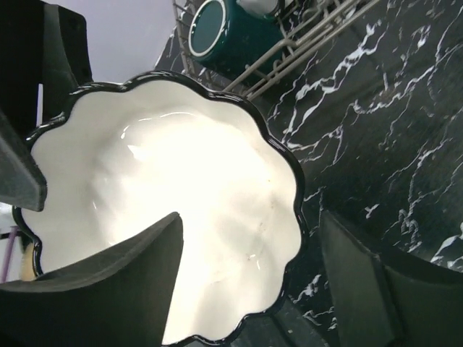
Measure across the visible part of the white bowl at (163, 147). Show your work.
True span ≈ 13.2 cm
Edges: (37, 129), (285, 267)
Apparent span = √((285 - 37)² + (267 - 129)²) = 284 px
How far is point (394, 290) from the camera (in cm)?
6.5
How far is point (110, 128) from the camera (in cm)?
15.8
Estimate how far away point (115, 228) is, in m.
0.18
